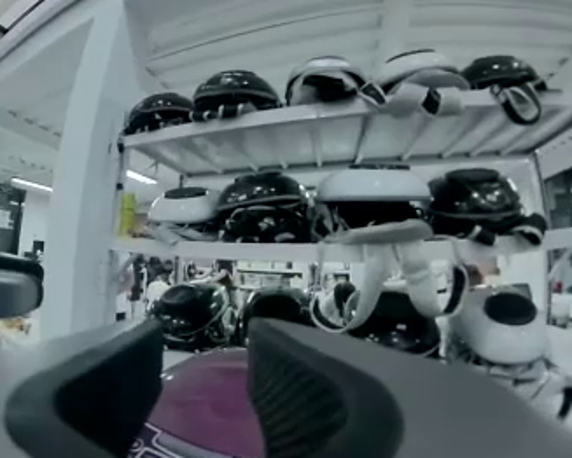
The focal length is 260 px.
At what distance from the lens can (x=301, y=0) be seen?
130.5 centimetres

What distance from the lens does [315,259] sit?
73.8 cm

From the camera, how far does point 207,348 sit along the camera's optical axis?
38.03 inches

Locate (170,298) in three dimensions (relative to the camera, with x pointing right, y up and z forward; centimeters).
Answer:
(-46.6, -30.3, 102.7)

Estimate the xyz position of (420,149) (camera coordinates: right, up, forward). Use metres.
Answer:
(0.636, 0.344, 1.191)

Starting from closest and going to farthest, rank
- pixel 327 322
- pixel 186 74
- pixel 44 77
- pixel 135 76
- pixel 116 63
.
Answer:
pixel 327 322, pixel 116 63, pixel 135 76, pixel 44 77, pixel 186 74

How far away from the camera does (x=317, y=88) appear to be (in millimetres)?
736

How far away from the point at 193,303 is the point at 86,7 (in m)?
1.76

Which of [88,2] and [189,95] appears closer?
[88,2]

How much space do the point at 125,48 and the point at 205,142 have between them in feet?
2.17

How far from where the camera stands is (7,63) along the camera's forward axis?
1.04 m

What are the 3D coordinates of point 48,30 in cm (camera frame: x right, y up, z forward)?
(-150.5, 131.4, 96.3)

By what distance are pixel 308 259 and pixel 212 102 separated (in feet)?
1.91

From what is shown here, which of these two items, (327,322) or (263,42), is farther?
(263,42)

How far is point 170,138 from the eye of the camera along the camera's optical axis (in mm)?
848

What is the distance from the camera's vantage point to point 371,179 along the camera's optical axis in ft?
2.28

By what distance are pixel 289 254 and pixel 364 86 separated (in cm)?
55.2

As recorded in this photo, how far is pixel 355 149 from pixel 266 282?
473.1 cm

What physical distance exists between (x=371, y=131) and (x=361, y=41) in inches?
49.24

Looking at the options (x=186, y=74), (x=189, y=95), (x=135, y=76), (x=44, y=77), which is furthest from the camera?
(x=189, y=95)

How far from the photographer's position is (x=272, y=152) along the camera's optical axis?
115.7cm

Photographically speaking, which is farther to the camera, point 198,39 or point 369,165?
point 198,39

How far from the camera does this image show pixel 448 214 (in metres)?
0.74
